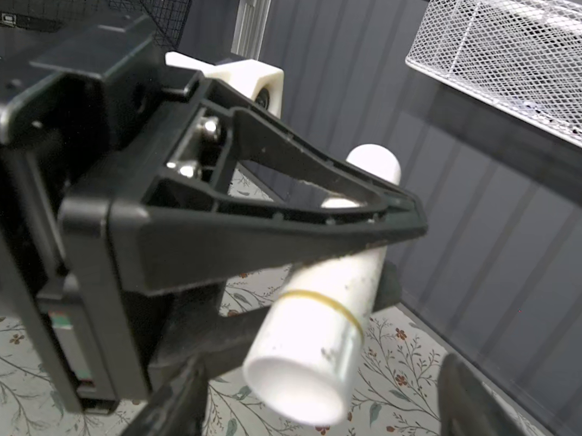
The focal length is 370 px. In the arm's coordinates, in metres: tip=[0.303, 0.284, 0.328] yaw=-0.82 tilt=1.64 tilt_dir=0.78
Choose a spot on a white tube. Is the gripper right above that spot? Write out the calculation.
White tube: at (305, 353)
Going straight down, the gripper lands at: (320, 373)
Offset right in the image ≈ -0.008 m
Offset up in the image ≈ -0.010 m (as if seen from straight overhead; perspective puts the point's pixel above the landing spot)
Image right, in the arm's axes = (cos(yaw), sin(yaw)) = (cos(-0.82), sin(-0.82)) = (0.682, -0.731)
Image up, in the arm's axes = (-sin(yaw), cos(yaw)) = (0.731, 0.682)
Move = offset right × image right + offset up × image up = -0.008 × (0.682, -0.731) + (-0.010) × (0.731, 0.682) = (-0.013, -0.001) m
Target = tip + move = (0.303, 0.284) + (-0.013, -0.001) = (0.290, 0.283) m
Length of the move = √((-0.013)² + (-0.001)²) = 0.013 m
Lined up (within 0.02 m)? 0.013 < 0.02, so yes
